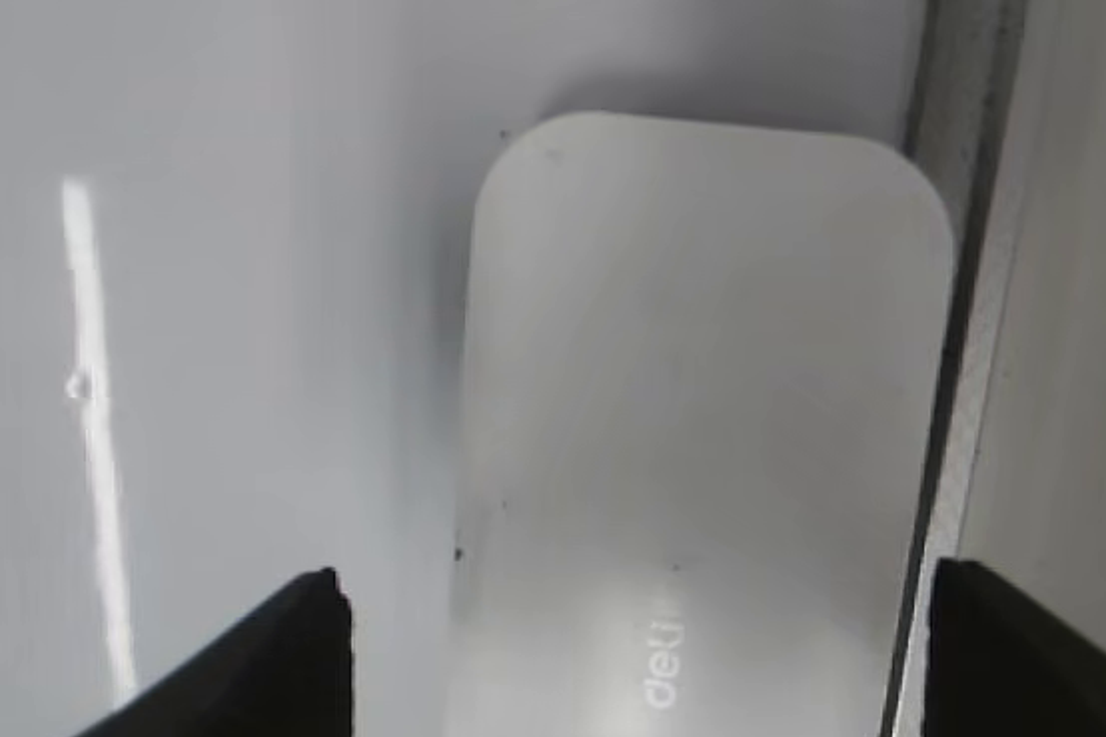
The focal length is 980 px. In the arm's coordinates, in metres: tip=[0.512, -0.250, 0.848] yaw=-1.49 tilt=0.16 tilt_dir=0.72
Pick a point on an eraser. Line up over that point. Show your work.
Eraser: pixel (689, 562)
Spot straight below the gripper: (644, 565)
Error right in the picture: about 0.006 m
Error up in the picture: about 0.001 m
Picture right, in the arm's axes = (cos(yaw), sin(yaw)) = (cos(-1.49), sin(-1.49)) = (0.081, -0.997)
Picture up, in the arm's axes = (-sin(yaw), cos(yaw)) = (0.997, 0.081)
Move = error right * picture right + error up * picture up = 0.006 * (0.081, -0.997) + 0.001 * (0.997, 0.081) = (0.001, -0.006) m
New position = tip + move = (0.512, -0.250) + (0.001, -0.006) = (0.513, -0.256) m
Distance to move = sqrt(0.001^2 + (-0.006)^2) = 0.006 m
Lined up already (within 0.02 m)? 0.006 < 0.02, so yes
